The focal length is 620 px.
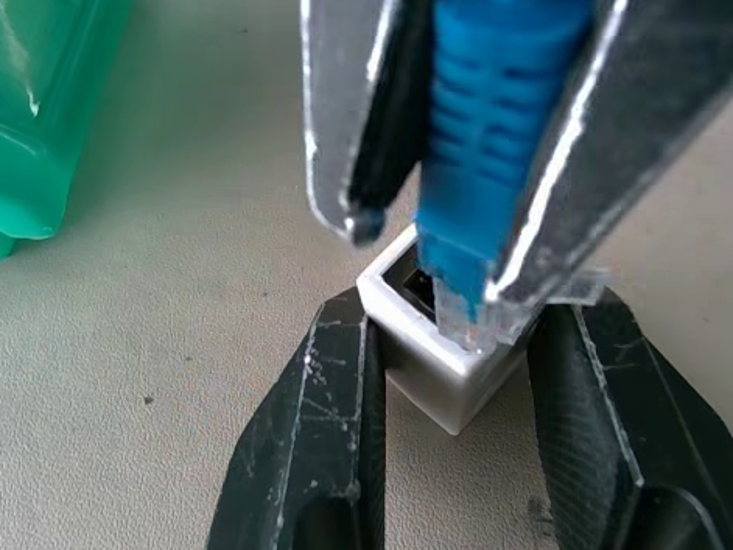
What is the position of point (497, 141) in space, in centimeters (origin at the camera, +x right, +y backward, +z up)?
(1.0, -4.7, 1.1)

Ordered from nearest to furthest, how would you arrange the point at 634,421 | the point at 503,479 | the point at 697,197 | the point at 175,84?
the point at 634,421 → the point at 503,479 → the point at 697,197 → the point at 175,84

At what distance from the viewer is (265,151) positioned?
4.94 inches

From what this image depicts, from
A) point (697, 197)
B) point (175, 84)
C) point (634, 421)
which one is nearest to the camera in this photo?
point (634, 421)

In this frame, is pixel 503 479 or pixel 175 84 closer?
pixel 503 479

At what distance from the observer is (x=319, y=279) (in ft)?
0.35

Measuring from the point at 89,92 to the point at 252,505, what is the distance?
3.05 inches

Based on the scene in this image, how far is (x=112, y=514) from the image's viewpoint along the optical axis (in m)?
0.09

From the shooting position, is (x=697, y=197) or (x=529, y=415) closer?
(x=529, y=415)

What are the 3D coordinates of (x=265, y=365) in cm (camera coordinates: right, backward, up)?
(-1.6, -10.0, -1.4)

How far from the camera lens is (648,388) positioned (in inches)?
2.64

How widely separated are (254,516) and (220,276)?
5.7 cm

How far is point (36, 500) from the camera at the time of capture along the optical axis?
9.5 cm

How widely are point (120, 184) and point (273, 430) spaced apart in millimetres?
76

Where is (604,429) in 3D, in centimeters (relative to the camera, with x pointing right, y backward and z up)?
(2.5, -6.4, -1.6)

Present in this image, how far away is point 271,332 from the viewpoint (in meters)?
0.10

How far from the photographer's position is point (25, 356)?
108 mm

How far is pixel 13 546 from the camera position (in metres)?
0.09

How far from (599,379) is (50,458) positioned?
0.271 feet

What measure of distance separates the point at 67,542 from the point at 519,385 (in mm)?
69

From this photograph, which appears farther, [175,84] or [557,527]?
[175,84]

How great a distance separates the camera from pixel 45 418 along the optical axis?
0.10 m

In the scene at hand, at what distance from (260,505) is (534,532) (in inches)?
1.51
